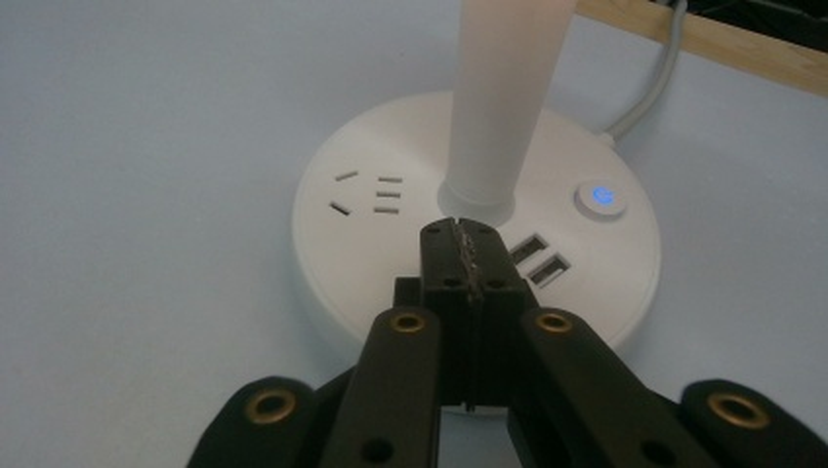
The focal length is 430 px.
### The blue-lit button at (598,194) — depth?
It's 13.5 centimetres away.

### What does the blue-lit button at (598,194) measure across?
Best guess: 1.6 centimetres.

